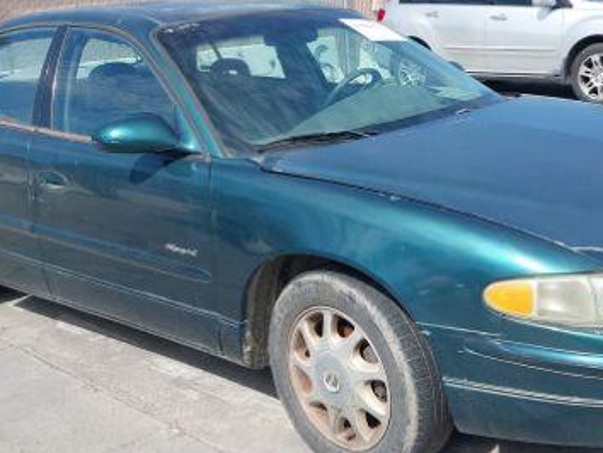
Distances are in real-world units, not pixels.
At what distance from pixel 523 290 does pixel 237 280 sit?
1.16 m

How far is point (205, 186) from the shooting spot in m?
3.57

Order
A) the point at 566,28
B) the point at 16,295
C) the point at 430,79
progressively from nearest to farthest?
the point at 430,79, the point at 16,295, the point at 566,28

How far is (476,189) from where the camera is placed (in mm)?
3067

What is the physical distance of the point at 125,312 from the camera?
415 centimetres

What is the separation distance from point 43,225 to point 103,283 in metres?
0.45

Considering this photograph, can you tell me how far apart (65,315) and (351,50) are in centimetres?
222

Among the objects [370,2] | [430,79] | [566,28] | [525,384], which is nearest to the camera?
[525,384]

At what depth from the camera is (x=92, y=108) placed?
13.9ft

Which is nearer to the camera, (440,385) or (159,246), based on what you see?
(440,385)

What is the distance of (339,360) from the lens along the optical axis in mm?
3237

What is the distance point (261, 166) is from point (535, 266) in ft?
3.76

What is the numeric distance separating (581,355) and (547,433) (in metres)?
0.30

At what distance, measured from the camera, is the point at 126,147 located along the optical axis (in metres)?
3.67

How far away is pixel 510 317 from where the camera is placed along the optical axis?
110 inches

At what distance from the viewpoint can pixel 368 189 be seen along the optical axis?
315 cm

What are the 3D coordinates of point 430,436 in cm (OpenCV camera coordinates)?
(41, 67, 308)

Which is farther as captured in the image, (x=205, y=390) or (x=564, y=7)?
(x=564, y=7)

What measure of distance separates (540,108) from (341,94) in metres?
0.89

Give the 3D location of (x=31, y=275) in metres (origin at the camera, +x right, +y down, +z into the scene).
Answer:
(-1.27, 0.23, 4.64)

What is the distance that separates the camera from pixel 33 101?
453cm

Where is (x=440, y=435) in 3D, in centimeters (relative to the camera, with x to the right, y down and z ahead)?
(45, 67, 310)

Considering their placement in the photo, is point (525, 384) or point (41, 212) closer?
point (525, 384)
